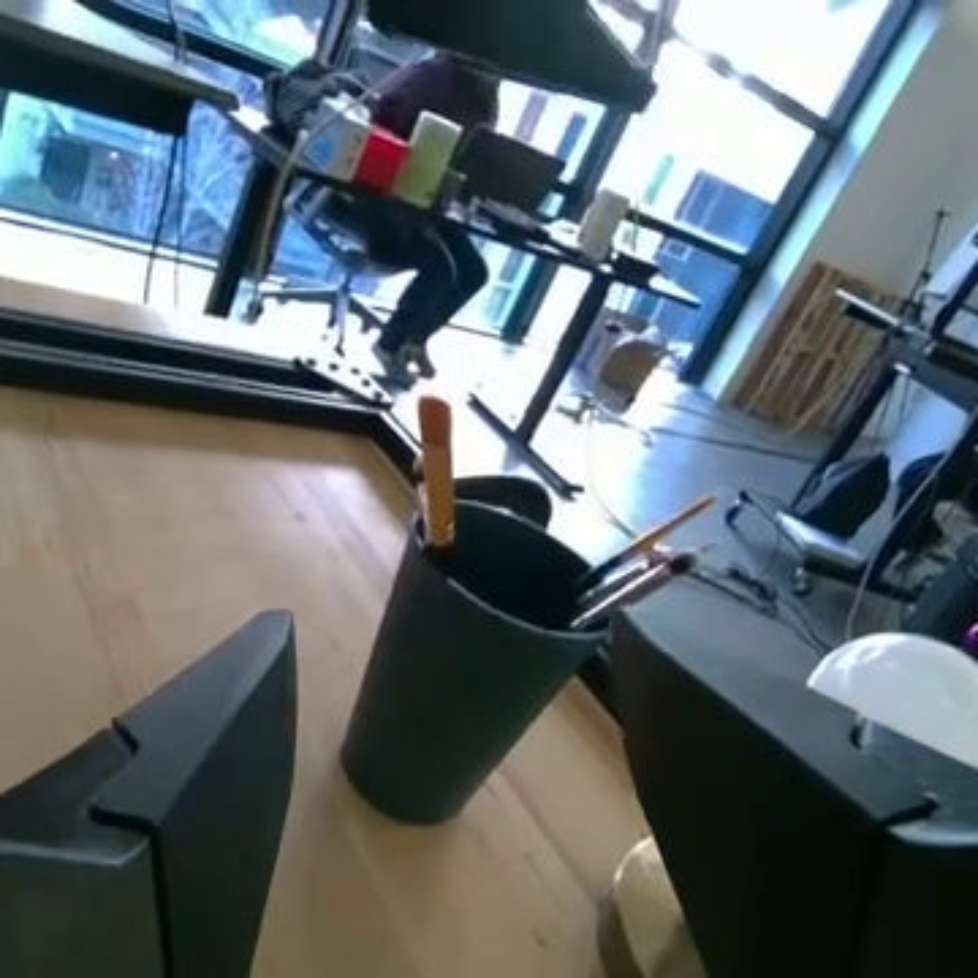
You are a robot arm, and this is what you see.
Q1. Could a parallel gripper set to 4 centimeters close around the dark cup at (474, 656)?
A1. no

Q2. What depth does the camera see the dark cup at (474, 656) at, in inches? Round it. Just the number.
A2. 12

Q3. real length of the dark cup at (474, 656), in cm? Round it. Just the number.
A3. 12

